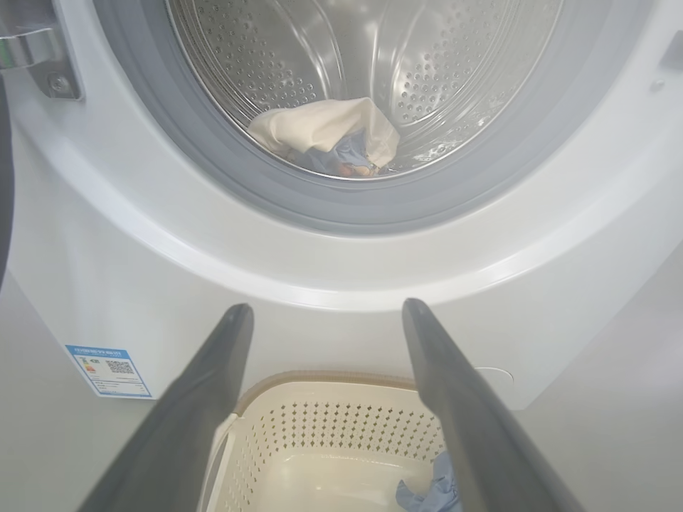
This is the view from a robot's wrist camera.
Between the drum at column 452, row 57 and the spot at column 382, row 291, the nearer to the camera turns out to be the spot at column 382, row 291.
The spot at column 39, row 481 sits 0.375 m from the camera.
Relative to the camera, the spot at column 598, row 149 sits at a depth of 0.265 m.
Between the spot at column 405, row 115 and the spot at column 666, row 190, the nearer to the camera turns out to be the spot at column 666, row 190.
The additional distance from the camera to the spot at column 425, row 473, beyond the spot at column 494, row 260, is 0.098 m.
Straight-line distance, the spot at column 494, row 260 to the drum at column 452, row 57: 0.398 m.
